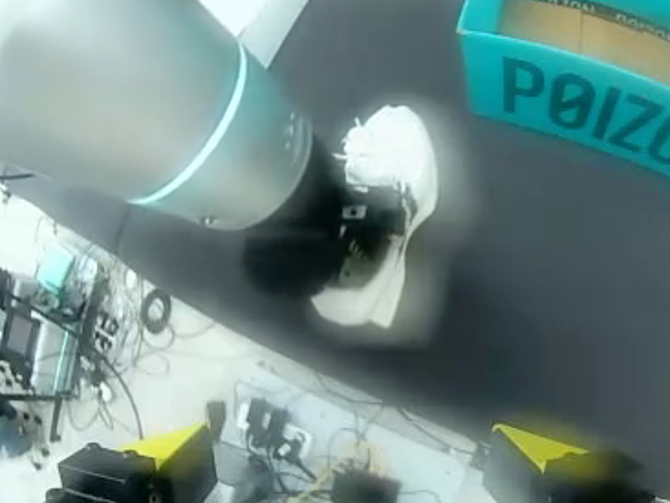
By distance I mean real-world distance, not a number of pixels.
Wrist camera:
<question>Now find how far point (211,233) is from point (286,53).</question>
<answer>~359 millimeters.</answer>
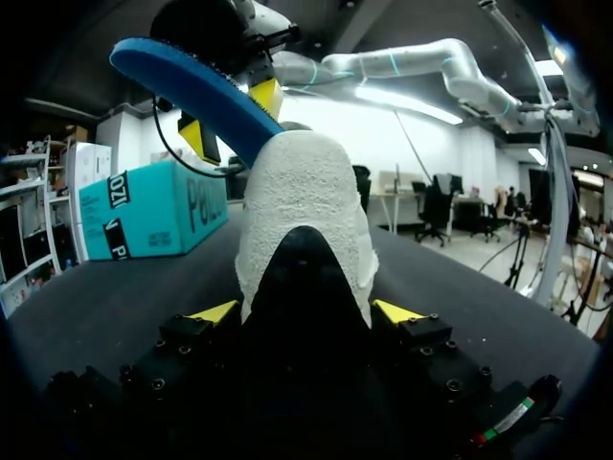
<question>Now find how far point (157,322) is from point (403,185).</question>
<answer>~3814 millimeters.</answer>
